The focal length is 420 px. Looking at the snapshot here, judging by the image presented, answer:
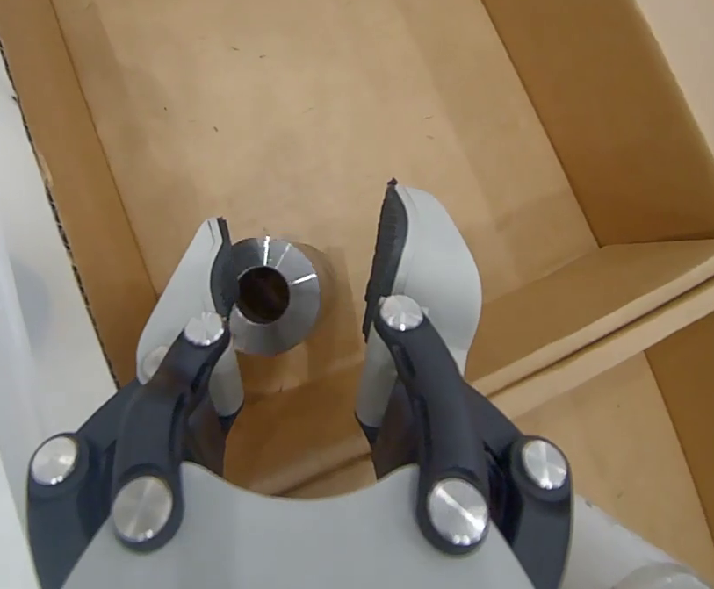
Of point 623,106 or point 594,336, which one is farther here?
point 623,106

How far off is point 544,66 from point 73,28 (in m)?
0.219

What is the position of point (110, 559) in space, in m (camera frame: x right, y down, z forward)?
(-0.032, 0.034, 0.056)

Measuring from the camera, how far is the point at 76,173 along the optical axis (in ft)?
0.423

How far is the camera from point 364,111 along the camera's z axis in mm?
186

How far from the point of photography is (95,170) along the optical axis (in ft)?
0.486

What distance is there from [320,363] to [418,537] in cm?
12.6

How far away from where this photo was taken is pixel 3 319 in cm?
8.1

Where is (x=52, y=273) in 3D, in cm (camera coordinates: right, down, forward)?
(-13.1, -0.8, 16.8)

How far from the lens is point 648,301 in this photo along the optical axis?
0.139 m

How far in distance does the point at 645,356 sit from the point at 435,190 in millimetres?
131

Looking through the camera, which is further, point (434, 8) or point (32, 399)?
point (434, 8)

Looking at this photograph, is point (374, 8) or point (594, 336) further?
point (374, 8)

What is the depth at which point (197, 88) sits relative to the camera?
171 mm

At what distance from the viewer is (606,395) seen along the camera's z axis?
213mm

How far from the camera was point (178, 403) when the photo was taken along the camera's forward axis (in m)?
0.076

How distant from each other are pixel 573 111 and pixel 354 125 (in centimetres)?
10.0
